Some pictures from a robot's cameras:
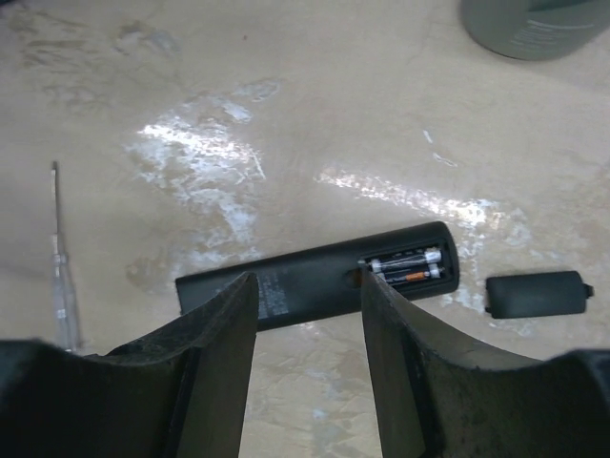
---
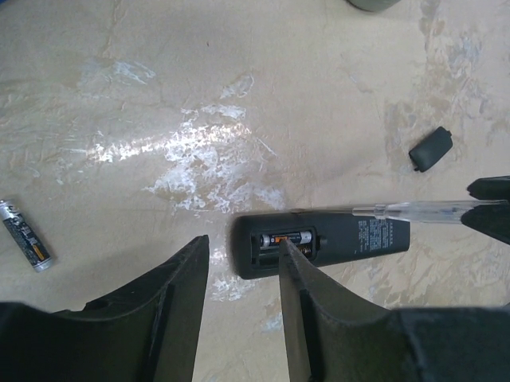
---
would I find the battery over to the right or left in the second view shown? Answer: Left.
